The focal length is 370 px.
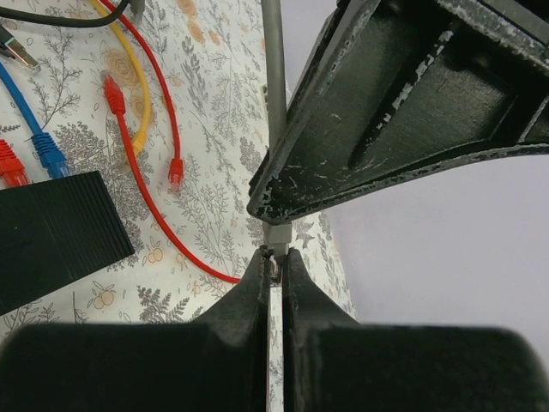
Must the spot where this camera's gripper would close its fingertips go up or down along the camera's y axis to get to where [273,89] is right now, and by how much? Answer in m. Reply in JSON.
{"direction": "up", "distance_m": 0.059}

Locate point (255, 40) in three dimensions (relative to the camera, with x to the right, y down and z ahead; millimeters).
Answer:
(-32, -273, 614)

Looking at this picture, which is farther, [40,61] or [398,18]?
[40,61]

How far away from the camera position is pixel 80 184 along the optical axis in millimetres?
249

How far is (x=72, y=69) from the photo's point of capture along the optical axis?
30.5cm

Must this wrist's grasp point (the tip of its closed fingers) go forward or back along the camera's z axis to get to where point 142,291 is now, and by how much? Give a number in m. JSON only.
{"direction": "forward", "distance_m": 0.147}

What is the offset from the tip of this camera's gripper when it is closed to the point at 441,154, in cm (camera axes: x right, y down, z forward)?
(5.3, -3.7, -3.0)

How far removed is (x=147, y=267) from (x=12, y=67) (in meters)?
0.176

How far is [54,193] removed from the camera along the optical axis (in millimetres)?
233

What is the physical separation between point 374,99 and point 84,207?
0.210 meters

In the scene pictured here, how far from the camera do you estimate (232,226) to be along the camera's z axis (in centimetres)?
41.6

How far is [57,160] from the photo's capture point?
0.829 ft

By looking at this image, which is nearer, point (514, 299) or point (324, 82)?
point (324, 82)

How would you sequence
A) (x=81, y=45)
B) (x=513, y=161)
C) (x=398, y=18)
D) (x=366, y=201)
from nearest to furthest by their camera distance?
1. (x=398, y=18)
2. (x=81, y=45)
3. (x=513, y=161)
4. (x=366, y=201)

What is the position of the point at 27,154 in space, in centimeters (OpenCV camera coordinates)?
(-17.0, -3.5, 25.4)

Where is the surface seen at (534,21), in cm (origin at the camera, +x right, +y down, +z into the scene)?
(6.8, -4.8, 9.5)

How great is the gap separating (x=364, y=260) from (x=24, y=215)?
51.4cm

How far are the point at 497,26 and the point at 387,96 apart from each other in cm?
3.2

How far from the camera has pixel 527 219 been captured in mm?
501

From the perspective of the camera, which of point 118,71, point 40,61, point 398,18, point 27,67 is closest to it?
point 398,18

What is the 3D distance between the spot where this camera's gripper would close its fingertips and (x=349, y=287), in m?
0.517

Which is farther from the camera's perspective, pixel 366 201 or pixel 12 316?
pixel 366 201

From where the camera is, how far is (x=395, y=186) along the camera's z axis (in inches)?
23.36

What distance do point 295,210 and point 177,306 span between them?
0.231 meters

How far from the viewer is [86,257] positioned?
9.38 inches

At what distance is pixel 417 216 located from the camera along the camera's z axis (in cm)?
57.8

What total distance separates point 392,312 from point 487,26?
0.572m
